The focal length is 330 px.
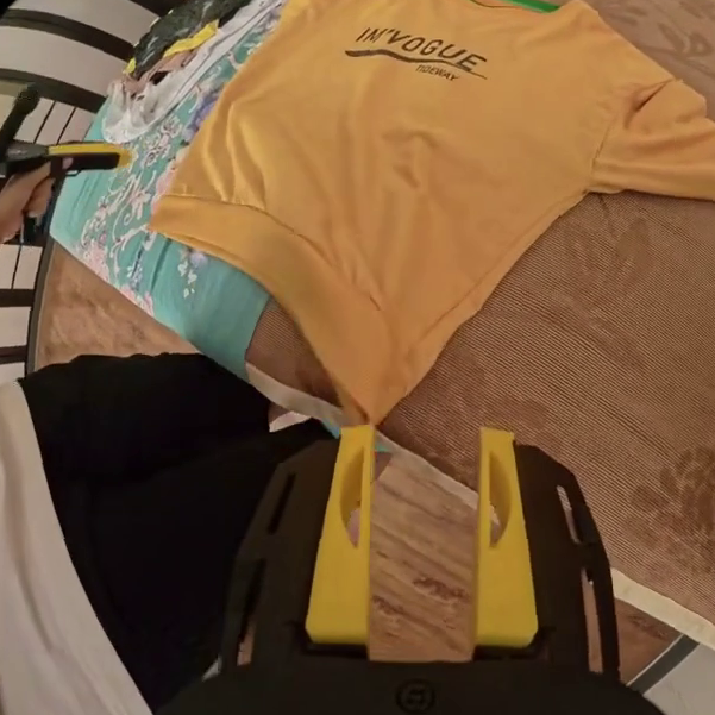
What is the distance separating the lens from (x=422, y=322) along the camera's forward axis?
11.91 inches

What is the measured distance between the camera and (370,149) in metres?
0.34

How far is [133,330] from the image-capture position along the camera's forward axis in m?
1.34

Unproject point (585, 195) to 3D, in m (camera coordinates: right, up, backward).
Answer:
(0.207, 0.169, -0.260)

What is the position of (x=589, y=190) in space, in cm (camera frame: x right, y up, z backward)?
(20.7, 17.2, -25.4)

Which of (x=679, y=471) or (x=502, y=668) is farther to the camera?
(x=679, y=471)

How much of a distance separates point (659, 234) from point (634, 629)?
49.44 inches

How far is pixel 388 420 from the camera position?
0.32 metres

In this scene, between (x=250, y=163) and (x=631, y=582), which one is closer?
(x=631, y=582)

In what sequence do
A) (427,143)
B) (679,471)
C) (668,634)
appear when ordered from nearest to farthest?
(679,471), (427,143), (668,634)

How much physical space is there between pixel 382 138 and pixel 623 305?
0.959ft

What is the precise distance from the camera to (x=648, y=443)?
0.699ft

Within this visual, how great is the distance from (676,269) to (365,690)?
362 millimetres

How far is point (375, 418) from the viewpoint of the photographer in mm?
298

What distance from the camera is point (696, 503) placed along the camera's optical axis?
0.594ft

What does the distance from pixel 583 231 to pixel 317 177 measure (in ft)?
0.91

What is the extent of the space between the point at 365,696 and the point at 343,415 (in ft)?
0.92

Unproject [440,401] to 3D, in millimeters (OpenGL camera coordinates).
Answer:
(75, -39, -295)

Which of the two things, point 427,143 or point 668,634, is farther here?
point 668,634

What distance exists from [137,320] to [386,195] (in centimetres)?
141.4

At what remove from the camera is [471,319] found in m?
0.29

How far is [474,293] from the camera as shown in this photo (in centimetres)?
29.1

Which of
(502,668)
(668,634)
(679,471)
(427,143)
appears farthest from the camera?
(668,634)
